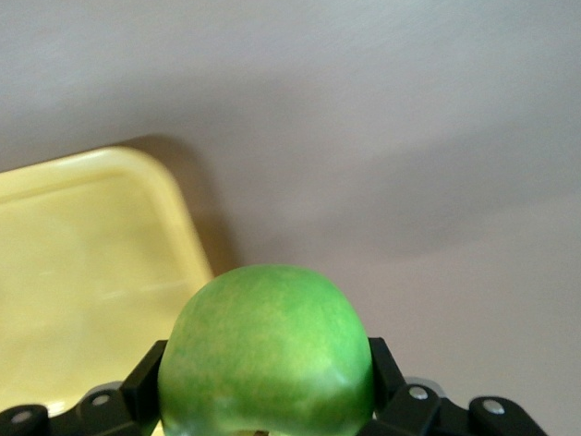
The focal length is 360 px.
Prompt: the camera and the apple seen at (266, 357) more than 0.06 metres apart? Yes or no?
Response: yes

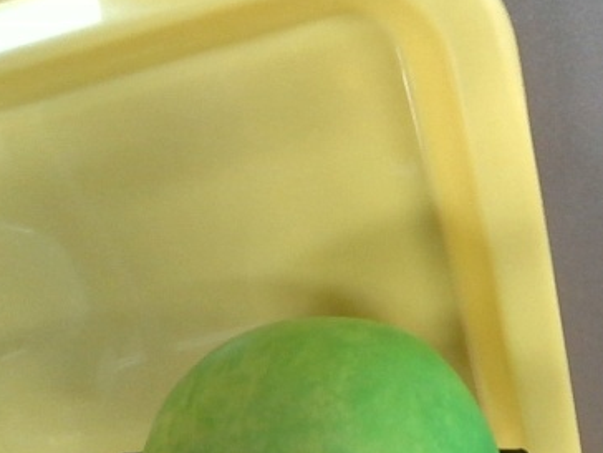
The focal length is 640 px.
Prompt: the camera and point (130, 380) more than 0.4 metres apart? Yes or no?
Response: no

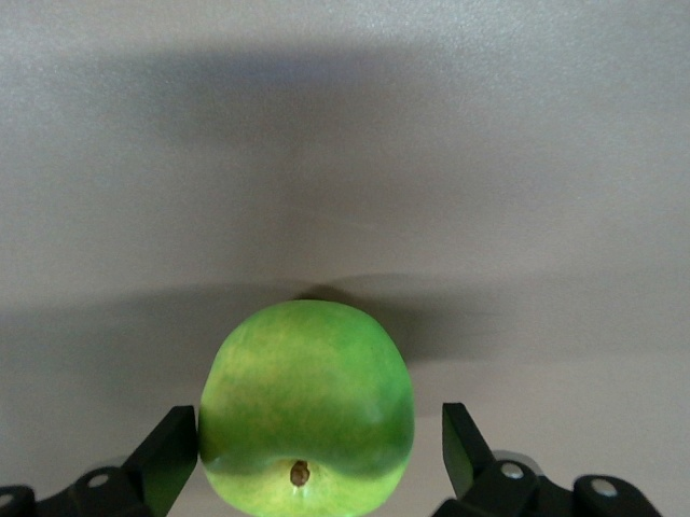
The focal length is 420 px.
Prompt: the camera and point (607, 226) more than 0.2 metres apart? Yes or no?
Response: no

